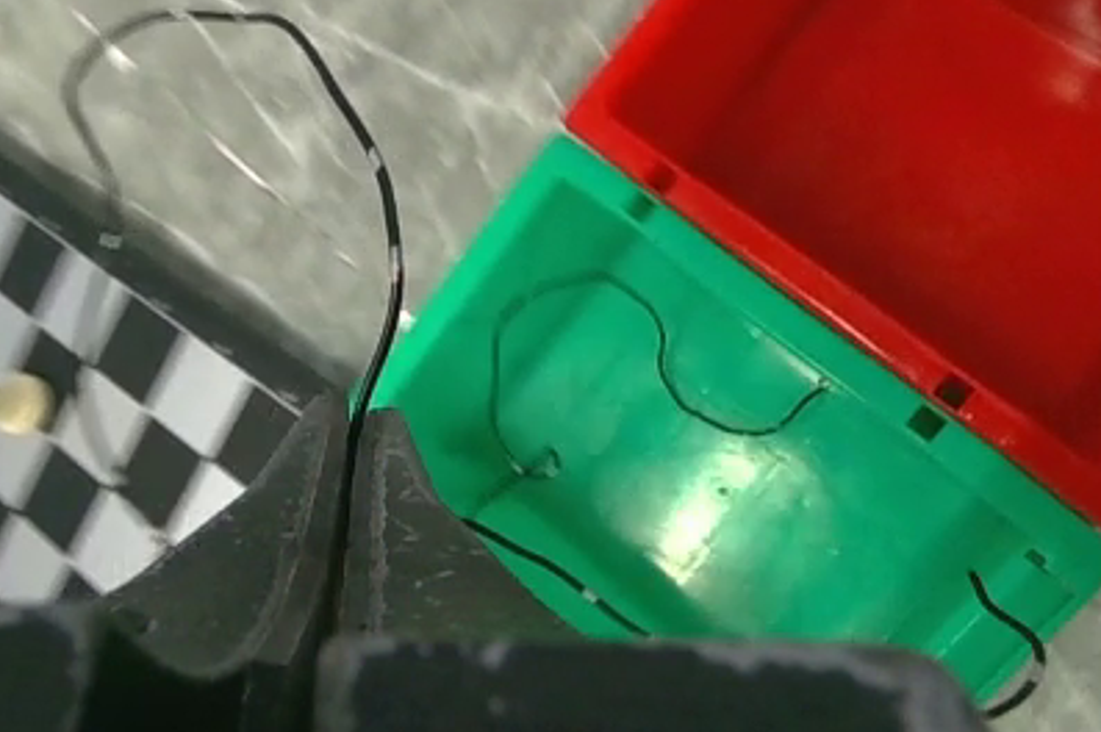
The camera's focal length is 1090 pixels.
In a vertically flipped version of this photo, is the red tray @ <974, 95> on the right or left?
right
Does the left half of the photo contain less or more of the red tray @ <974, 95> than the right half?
less
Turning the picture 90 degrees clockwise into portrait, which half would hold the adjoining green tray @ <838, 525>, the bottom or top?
bottom
